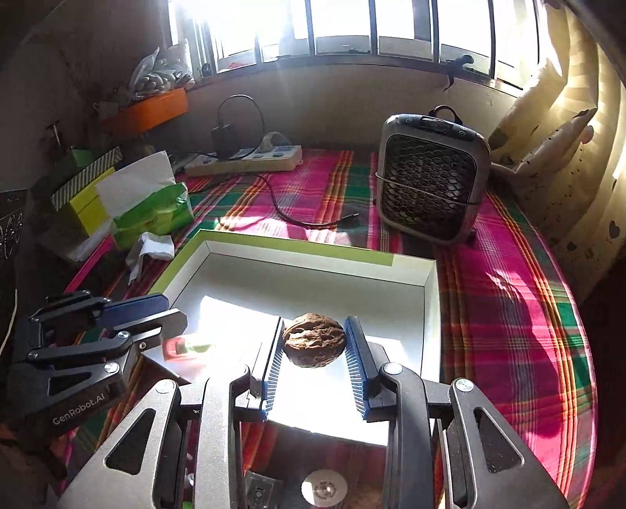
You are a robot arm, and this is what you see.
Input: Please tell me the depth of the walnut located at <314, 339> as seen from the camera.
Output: The walnut located at <314, 339> sits about 10.2 centimeters away.
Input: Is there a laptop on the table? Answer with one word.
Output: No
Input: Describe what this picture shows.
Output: A gripper holds a brown, wrinkled walnut over a shallow white box on a plaid-covered table, with a power strip, a small heater-like device and a barred window behind.
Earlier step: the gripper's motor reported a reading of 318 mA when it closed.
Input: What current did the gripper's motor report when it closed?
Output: The gripper's motor reported 318 mA when it closed.
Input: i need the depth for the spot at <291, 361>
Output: 10.6 centimeters.
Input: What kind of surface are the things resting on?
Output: They are on a table covered with a colorful plaid cloth, mostly pink and red.
